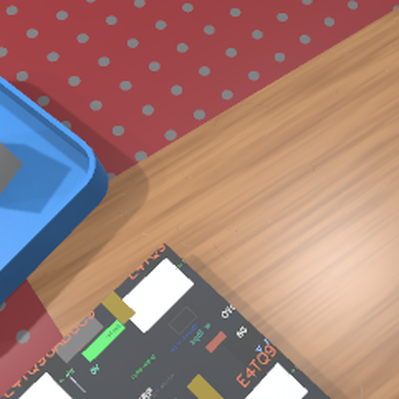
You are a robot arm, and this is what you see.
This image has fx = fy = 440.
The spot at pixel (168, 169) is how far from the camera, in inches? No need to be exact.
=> About 9 inches.
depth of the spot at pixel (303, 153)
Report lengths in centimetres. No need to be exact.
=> About 22 centimetres.
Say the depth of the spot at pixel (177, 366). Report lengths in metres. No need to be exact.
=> About 0.18 metres.
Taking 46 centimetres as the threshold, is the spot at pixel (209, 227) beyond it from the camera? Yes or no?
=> No.
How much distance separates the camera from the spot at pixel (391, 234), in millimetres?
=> About 202 millimetres.
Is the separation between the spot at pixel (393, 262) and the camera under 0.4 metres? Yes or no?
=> Yes.
